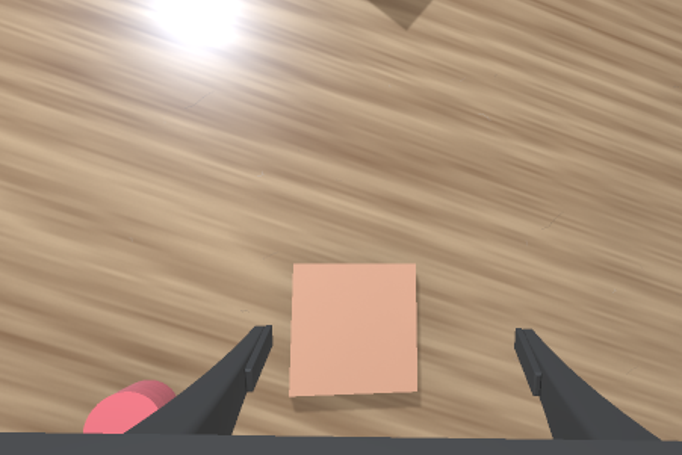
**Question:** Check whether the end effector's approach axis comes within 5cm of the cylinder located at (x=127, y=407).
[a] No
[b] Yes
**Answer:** [a]

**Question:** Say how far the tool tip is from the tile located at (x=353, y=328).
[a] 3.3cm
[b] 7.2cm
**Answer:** [b]

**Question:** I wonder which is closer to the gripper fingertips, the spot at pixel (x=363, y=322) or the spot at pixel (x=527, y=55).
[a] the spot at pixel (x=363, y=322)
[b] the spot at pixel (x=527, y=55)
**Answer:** [a]

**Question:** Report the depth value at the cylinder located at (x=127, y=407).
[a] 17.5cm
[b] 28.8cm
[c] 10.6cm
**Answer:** [a]

